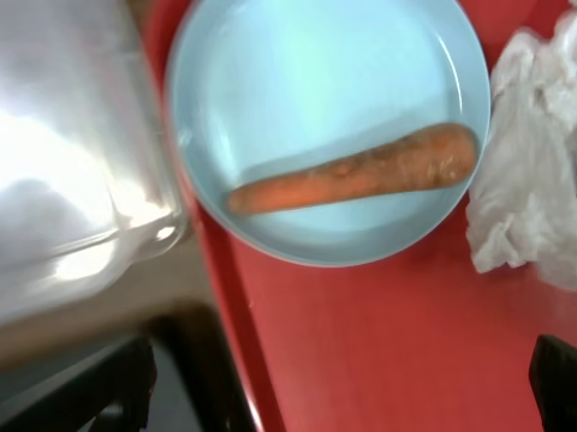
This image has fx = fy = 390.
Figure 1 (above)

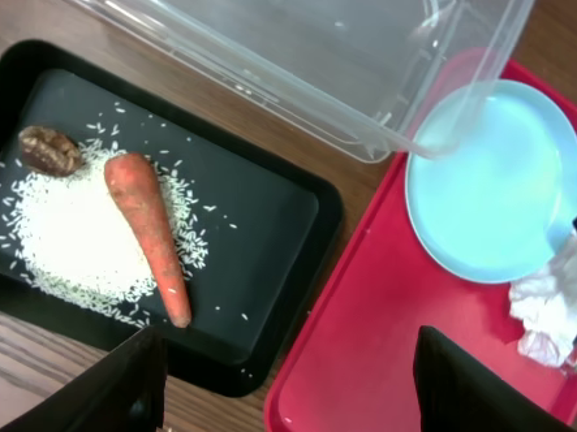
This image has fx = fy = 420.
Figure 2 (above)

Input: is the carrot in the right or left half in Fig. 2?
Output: Left.
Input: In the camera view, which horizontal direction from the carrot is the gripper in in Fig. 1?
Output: Left.
